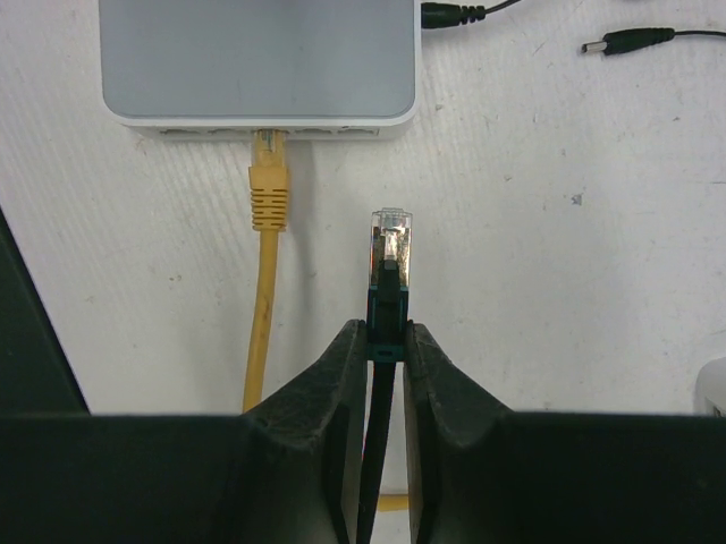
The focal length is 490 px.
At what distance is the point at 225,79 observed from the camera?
158 millimetres

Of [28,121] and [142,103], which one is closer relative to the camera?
[142,103]

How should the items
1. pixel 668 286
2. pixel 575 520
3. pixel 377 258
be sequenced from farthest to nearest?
pixel 668 286 > pixel 377 258 > pixel 575 520

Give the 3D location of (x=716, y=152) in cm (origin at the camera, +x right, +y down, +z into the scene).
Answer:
(14.9, -5.1, 19.6)

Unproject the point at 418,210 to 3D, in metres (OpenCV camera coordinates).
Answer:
(0.023, -0.025, 0.199)

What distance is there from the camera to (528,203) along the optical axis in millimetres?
199

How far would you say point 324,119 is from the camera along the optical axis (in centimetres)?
16.1

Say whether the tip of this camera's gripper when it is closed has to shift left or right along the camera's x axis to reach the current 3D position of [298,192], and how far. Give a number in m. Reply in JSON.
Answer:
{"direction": "left", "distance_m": 0.032}

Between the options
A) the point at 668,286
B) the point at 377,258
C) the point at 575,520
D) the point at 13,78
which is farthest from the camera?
the point at 668,286

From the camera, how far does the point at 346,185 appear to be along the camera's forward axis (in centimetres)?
19.6

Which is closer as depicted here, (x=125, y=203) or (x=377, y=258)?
(x=377, y=258)

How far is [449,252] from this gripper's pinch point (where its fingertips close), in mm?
67

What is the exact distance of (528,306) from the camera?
20.9 cm

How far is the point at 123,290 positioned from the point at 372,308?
4.63 inches

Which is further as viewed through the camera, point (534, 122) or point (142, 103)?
point (534, 122)

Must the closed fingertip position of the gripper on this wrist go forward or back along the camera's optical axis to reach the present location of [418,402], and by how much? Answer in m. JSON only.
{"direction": "back", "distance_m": 0.064}

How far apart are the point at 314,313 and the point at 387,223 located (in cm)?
8.0

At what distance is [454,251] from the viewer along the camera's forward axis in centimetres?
20.3

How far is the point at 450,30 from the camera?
184mm

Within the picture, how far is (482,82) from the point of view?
18.9cm

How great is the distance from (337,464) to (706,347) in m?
0.219

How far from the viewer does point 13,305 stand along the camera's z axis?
204 mm

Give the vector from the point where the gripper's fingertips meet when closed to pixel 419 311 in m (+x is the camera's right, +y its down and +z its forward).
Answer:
(0.017, -0.001, 0.059)

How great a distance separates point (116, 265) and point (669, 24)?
24.0 centimetres

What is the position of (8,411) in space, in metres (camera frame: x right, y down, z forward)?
(-0.148, 0.059, 0.214)

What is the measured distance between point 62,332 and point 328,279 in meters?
0.111
